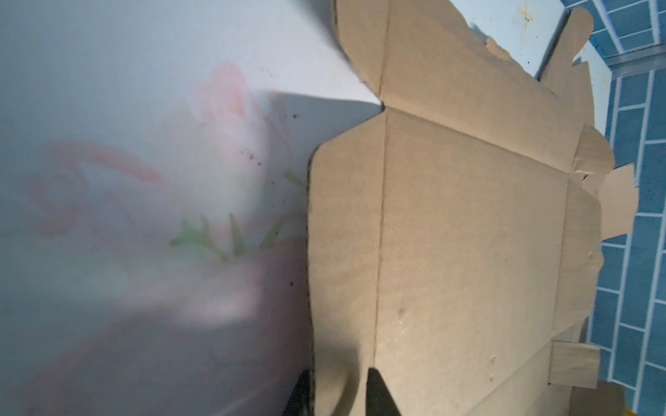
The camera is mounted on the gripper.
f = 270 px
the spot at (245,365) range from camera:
8 centimetres
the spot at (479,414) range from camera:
16 centimetres
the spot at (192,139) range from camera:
7 centimetres
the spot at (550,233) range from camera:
23 centimetres
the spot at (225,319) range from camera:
8 centimetres
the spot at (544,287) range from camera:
23 centimetres
